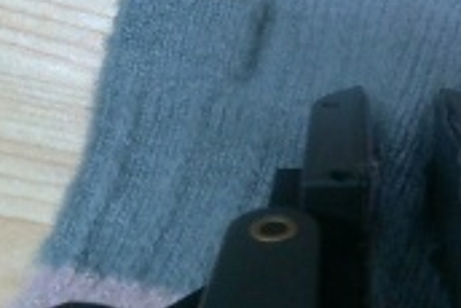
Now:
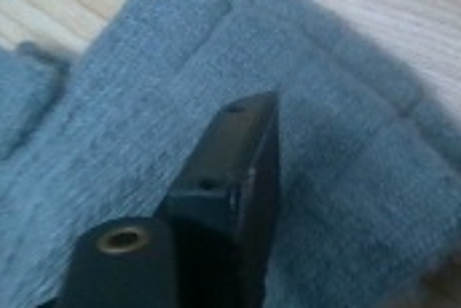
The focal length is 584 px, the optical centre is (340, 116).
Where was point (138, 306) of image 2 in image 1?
on the gripper
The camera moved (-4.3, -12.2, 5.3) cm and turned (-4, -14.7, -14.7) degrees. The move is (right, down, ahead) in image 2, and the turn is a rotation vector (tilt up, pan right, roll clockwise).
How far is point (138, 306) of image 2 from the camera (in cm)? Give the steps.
Match in image 1: it moves with the camera, so can't triangulate
Estimated depth ≈ 5.7 cm
